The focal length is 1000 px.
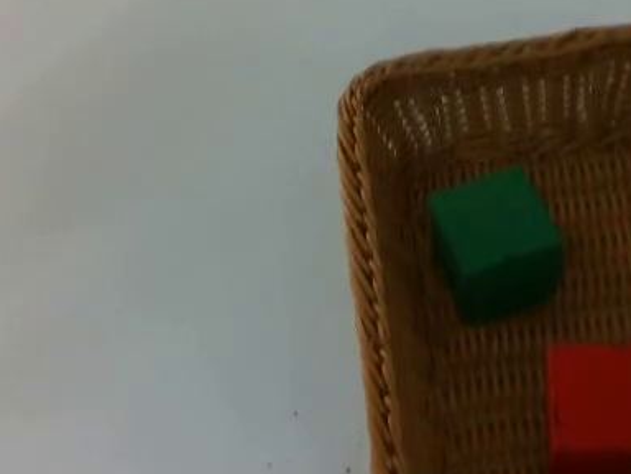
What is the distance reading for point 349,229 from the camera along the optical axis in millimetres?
473

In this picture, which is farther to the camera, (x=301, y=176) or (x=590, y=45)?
(x=301, y=176)

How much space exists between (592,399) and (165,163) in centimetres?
29.7

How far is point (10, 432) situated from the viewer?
50.5 centimetres

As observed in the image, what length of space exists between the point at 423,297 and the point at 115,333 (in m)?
0.16

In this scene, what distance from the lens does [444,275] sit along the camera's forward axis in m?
0.50

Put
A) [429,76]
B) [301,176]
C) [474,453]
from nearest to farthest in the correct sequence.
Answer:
[474,453], [429,76], [301,176]

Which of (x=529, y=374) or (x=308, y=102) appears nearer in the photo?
(x=529, y=374)

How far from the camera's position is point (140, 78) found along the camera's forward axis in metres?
0.64

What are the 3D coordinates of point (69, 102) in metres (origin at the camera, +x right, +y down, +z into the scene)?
(-0.151, -0.082, 0.632)

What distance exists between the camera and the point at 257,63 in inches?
24.84

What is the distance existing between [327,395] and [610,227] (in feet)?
0.56

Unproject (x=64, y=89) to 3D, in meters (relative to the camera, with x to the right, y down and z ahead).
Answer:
(-0.155, -0.091, 0.639)

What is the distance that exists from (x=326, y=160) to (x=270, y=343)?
0.399ft

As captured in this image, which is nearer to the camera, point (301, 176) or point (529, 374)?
point (529, 374)

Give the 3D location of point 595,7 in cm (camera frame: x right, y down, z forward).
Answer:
(17.2, -14.1, 61.9)

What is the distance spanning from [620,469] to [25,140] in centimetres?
39.8

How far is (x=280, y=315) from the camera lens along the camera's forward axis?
523 mm

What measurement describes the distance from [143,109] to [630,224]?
296mm

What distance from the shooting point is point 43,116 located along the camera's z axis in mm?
628

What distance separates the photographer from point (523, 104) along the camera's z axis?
53.4cm

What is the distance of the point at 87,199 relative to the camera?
0.58m

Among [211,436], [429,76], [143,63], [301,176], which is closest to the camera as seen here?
[211,436]
